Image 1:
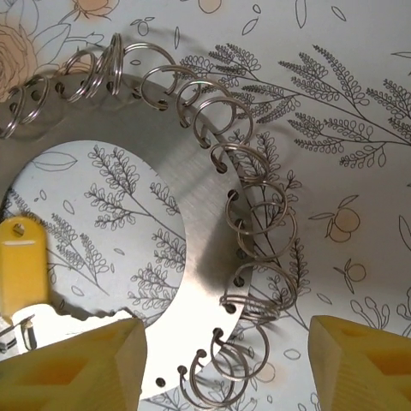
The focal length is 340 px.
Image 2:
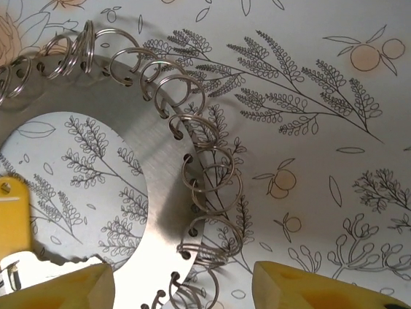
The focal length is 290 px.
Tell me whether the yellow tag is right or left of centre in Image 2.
left
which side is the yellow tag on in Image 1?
left
